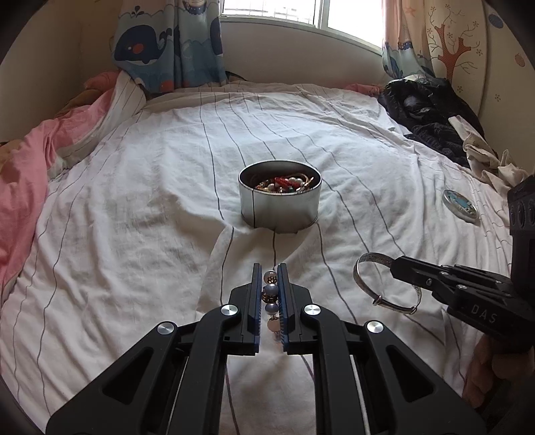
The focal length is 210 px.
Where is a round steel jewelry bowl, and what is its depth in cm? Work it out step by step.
Location: (292, 212)
Endpoints: (239, 191), (318, 200)
Size in the image = √((318 - 239)² + (200 - 191)²) = 80 px
Physical size ≈ 8.9 cm
Depth = focal length · physical size / size in the image = 210 · 8.9 / 80 = 23.4 cm
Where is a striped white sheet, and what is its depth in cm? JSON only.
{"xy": [143, 239], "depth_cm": 18.8}
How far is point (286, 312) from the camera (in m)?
0.083
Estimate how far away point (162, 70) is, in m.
0.632
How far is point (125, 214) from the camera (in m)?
0.208
